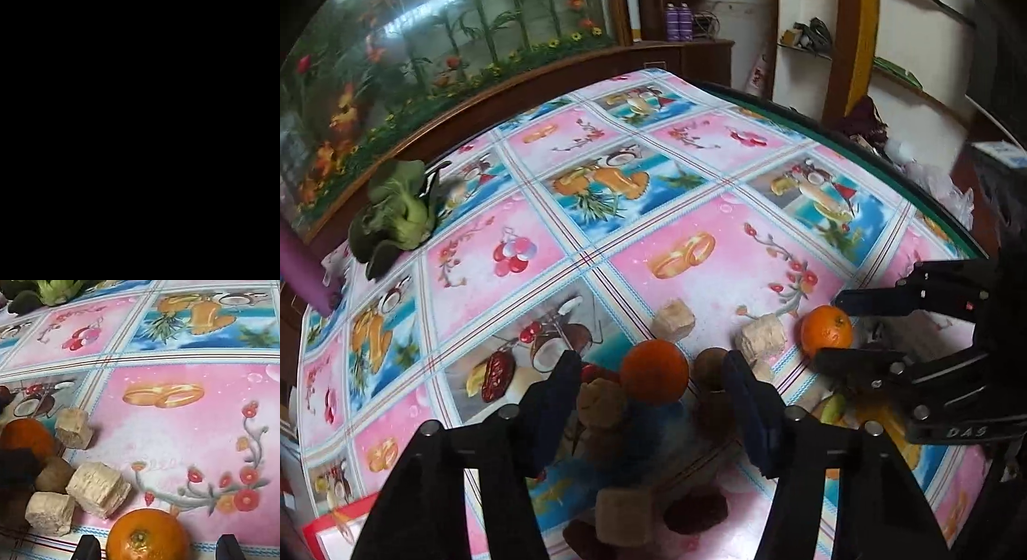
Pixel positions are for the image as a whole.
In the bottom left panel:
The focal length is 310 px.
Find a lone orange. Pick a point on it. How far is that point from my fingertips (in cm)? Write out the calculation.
Where the fingertips would meet: pixel (160, 547), depth ≈ 12.9 cm
Lone orange: pixel (146, 547), depth ≈ 10.7 cm
Forward = object depth − fingertip depth = 10.7 − 12.9 = -2.2 cm
Right of the fingertips ≈ -0.5 cm
Down from the fingertips ≈ -0.6 cm
Distance = √(forward² + right² + down²) = √((-2.2)² + (-0.5)² + (-0.6)²) = 2.3 cm
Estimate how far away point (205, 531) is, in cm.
12.9
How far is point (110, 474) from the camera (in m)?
0.133
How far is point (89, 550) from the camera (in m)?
0.105
